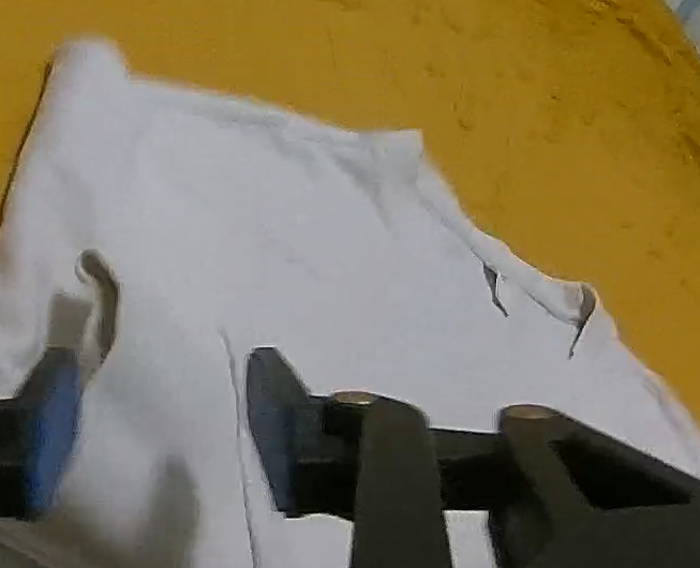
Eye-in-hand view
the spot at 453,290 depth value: 14.8 inches
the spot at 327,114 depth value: 17.0 inches
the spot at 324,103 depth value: 17.3 inches
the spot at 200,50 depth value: 15.1 inches
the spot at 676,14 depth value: 74.5 inches
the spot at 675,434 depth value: 17.5 inches
